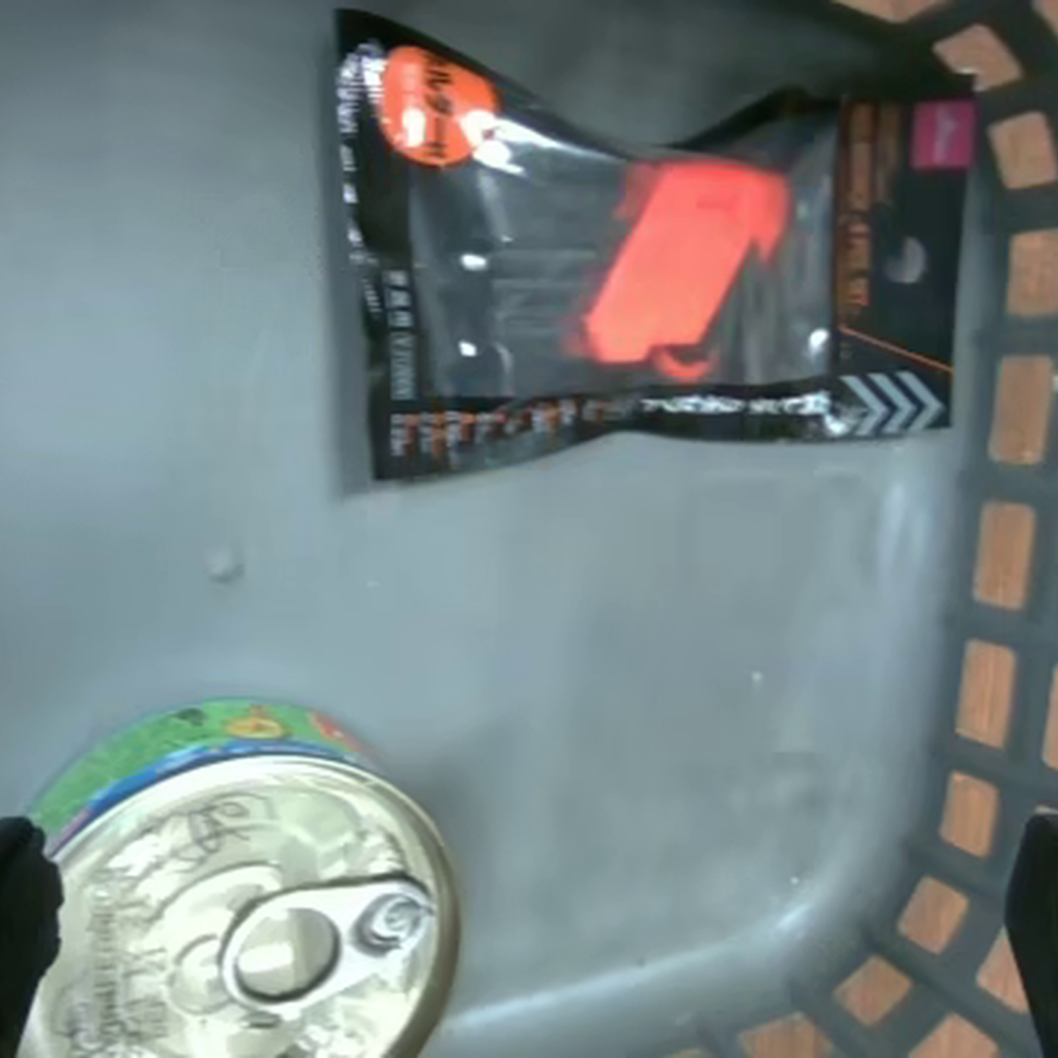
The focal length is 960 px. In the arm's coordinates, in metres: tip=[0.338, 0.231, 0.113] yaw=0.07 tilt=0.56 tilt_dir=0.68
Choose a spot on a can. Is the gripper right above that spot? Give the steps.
Can: at (260, 909)
Going straight down, the gripper lands at: (295, 639)
Error right in the picture ≈ -0.013 m
Error up in the picture ≈ -0.035 m
Picture right, in the arm's axes = (cos(yaw), sin(yaw)) = (cos(0.07), sin(0.07)) = (0.998, 0.070)
Picture up, in the arm's axes = (-sin(yaw), cos(yaw)) = (-0.070, 0.998)
Move = error right × picture right + error up × picture up = -0.013 × (0.998, 0.070) + (-0.035) × (-0.070, 0.998) = (-0.011, -0.036) m
New position = tip + move = (0.338, 0.231) + (-0.011, -0.036) = (0.327, 0.195) m
Distance to move = √((-0.011)² + (-0.036)²) = 0.038 m
Lined up (within 0.02 m)? 0.038 ≥ 0.02, so no
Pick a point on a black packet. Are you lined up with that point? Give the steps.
Black packet: at (692, 289)
Going straight down, the gripper lands at: (295, 639)
Error right in the picture ≈ 0.079 m
Error up in the picture ≈ 0.069 m
Picture right, in the arm's axes = (cos(yaw), sin(yaw)) = (cos(0.07), sin(0.07)) = (0.998, 0.070)
Picture up, in the arm's axes = (-sin(yaw), cos(yaw)) = (-0.070, 0.998)
Move = error right × picture right + error up × picture up = 0.079 × (0.998, 0.070) + 0.069 × (-0.070, 0.998) = (0.074, 0.074) m
New position = tip + move = (0.338, 0.231) + (0.074, 0.074) = (0.412, 0.305) m
Distance to move = √(0.074² + 0.074²) = 0.105 m
Lined up (within 0.02 m)? 0.105 ≥ 0.02, so no
